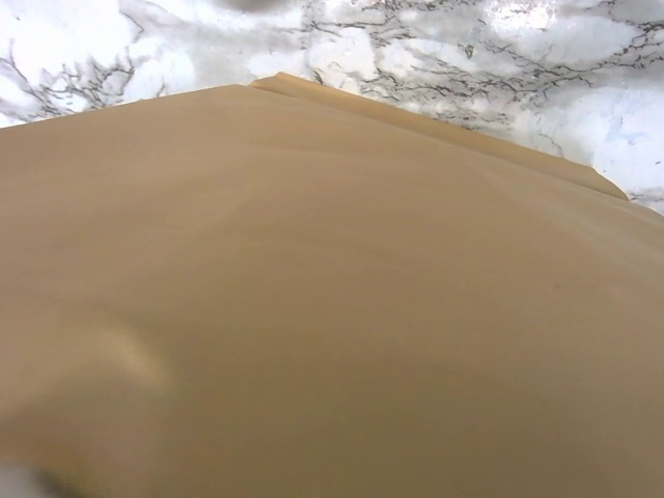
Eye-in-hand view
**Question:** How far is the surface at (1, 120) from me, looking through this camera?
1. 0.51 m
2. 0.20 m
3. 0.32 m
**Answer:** 3

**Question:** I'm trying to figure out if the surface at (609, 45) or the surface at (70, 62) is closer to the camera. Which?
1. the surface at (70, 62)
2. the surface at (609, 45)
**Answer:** 2

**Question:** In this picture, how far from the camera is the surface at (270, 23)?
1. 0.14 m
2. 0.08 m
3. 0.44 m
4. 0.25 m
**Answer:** 4

